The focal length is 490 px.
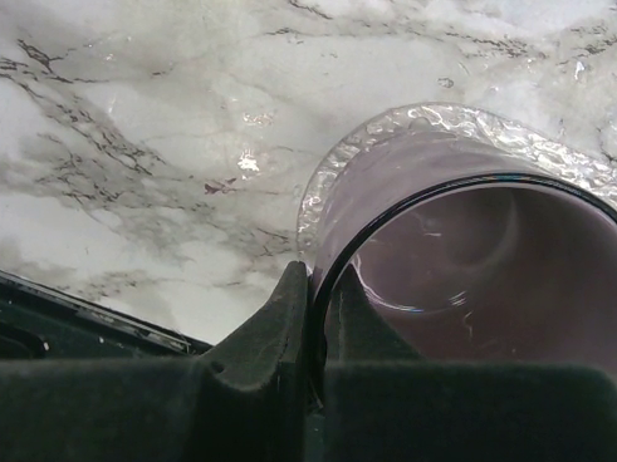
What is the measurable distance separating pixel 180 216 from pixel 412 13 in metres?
0.13

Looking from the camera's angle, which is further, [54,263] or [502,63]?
[54,263]

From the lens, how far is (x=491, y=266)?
0.18 m

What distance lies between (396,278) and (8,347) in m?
0.19

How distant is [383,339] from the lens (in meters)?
0.09

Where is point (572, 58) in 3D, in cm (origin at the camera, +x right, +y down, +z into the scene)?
(10.2, -6.7, 17.9)

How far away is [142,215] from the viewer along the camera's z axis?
0.722 feet

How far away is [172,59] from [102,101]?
0.04 meters

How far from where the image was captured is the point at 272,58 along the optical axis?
0.19m

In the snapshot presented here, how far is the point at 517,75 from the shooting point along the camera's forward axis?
18.4cm

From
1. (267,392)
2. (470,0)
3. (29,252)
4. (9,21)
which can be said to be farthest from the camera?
(29,252)

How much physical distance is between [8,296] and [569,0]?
0.901 feet

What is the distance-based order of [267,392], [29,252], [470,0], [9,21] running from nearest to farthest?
[267,392], [470,0], [9,21], [29,252]

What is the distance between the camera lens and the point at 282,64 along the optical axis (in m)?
0.19

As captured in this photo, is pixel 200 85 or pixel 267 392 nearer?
pixel 267 392

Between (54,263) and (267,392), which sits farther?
(54,263)

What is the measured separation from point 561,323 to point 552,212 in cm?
3.4

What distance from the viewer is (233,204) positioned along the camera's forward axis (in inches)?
8.42

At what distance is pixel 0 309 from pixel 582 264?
0.25m

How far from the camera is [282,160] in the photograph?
0.20 m

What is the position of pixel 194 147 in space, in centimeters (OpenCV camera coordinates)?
(-4.7, -3.5, 20.7)

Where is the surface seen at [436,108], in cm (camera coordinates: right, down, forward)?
(5.1, -4.9, 19.1)

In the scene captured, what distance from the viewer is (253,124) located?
0.20 m
